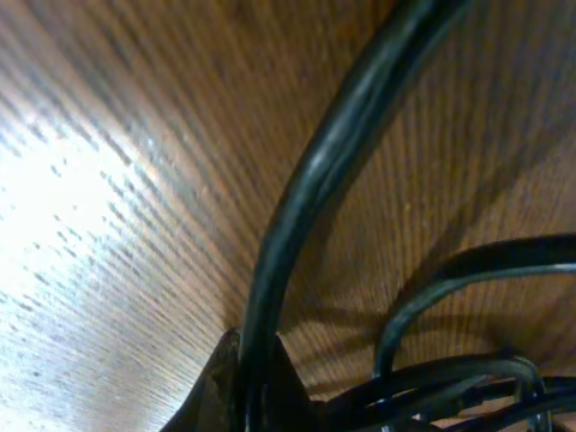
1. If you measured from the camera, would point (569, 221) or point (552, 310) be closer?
point (569, 221)
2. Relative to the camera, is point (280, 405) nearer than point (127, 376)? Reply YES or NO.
YES
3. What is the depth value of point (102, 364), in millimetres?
96
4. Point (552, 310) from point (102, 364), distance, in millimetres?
130
